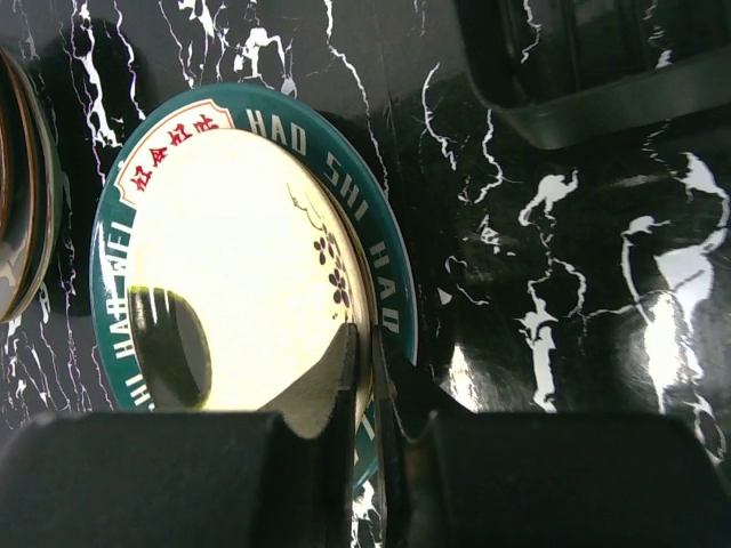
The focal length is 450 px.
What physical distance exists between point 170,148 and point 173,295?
0.073 m

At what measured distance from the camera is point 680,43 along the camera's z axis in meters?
0.131

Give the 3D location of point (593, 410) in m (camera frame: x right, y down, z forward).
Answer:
(0.077, 0.045, 0.153)

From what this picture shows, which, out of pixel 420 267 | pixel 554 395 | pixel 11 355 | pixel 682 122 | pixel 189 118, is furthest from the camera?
pixel 11 355

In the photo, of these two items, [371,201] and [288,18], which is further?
[288,18]

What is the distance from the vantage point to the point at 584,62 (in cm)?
14.4

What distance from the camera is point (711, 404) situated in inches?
5.36

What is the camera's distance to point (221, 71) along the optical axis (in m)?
0.221

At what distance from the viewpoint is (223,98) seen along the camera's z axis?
193 millimetres

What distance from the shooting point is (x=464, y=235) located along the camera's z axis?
6.66 inches

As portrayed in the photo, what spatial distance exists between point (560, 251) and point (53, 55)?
337 mm

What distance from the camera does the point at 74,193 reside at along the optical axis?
294 millimetres

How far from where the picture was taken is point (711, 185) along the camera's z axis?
131mm

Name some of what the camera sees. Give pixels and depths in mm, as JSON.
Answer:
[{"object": "teal-rimmed plate", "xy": [394, 285], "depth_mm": 162}, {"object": "cream plate", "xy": [229, 263], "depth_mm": 205}]

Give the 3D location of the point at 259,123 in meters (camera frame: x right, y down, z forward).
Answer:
(-0.046, -0.065, 0.188)

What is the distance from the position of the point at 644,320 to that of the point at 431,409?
10.0 cm

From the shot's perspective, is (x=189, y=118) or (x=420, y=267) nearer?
(x=420, y=267)

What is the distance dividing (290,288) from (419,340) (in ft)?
0.188
